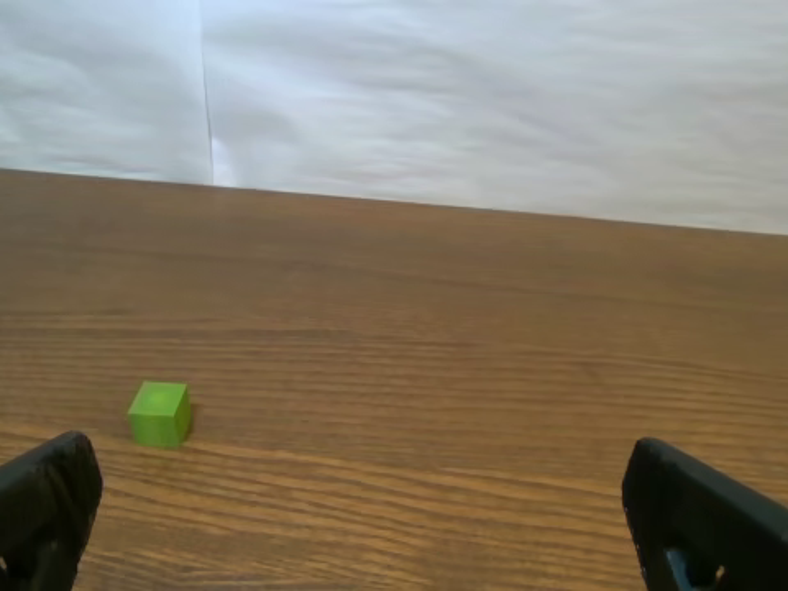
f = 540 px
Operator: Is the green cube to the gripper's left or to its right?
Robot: left
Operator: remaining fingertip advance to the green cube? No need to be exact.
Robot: 163 mm
